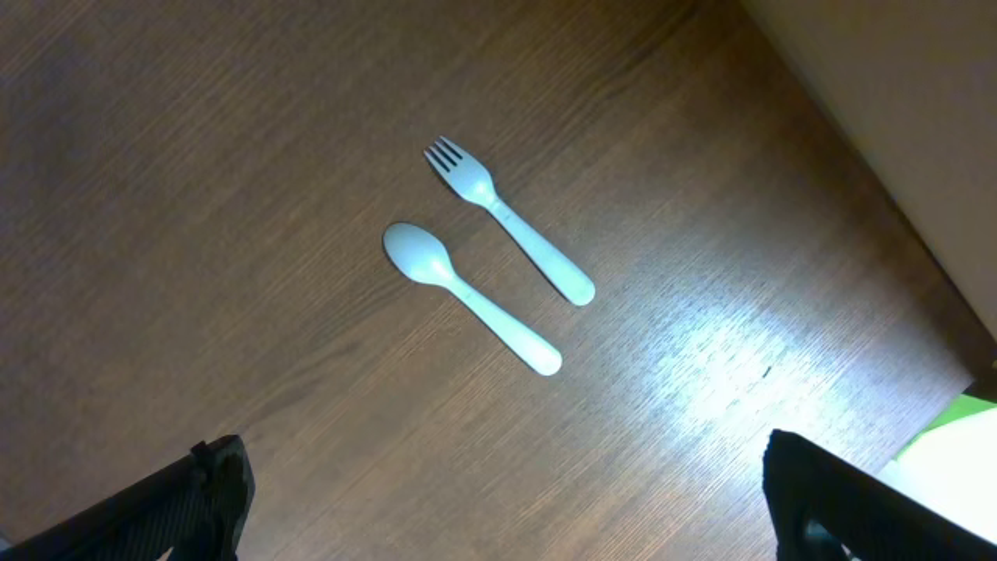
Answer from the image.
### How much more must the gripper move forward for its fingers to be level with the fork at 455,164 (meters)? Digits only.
0.282

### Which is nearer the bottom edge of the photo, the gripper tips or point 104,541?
point 104,541

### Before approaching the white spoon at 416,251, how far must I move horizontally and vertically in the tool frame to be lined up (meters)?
0.056 to the left and 0.058 down

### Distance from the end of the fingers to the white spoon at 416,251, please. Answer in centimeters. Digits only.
26.9

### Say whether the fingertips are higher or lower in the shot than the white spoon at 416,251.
lower

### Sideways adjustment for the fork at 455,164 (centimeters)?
2.9 to the left

